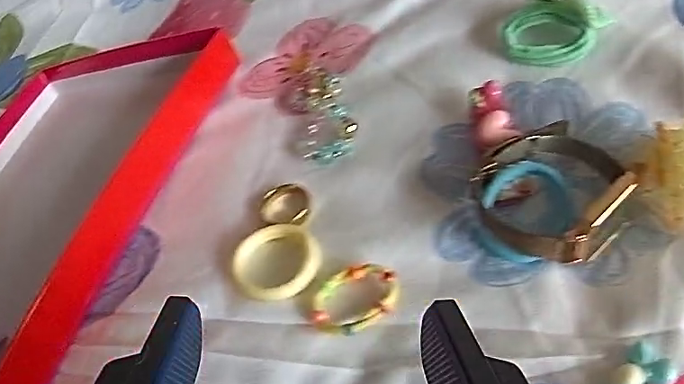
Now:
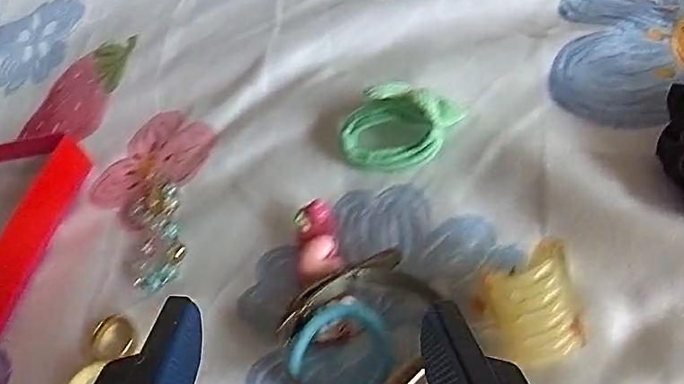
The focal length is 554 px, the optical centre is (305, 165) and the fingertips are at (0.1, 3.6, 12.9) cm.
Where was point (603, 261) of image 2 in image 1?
out of view
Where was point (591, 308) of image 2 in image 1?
out of view
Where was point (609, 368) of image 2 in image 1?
out of view
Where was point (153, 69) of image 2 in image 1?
out of view
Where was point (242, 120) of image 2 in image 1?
[399, 23]
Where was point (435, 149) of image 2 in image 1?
[588, 47]
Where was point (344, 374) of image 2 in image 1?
[528, 226]
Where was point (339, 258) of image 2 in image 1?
[514, 129]
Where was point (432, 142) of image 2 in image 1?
[586, 41]
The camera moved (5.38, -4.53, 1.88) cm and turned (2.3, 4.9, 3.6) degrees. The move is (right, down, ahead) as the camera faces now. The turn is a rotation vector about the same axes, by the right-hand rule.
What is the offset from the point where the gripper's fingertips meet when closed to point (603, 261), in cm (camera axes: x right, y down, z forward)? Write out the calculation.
Same point in image 1: out of view, so can't triangulate
Depth ≈ 16.9 cm
Right of the camera ≈ 10.3 cm
Down from the camera ≈ 3.3 cm
From the fingertips = (right, down, depth) − fingertips = (10.3, 3.3, 16.9) − (0.1, 3.6, 12.9) = (10.2, -0.3, 4.0) cm
Between the fingers? no
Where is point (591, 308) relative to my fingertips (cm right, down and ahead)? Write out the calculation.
Same point in image 1: out of view, so can't triangulate
Depth ≈ 16.1 cm
Right of the camera ≈ 9.5 cm
Down from the camera ≈ 4.7 cm
From the fingertips = (right, down, depth) − fingertips = (9.5, 4.7, 16.1) − (0.1, 3.6, 12.9) = (9.4, 1.1, 3.2) cm
Between the fingers? no
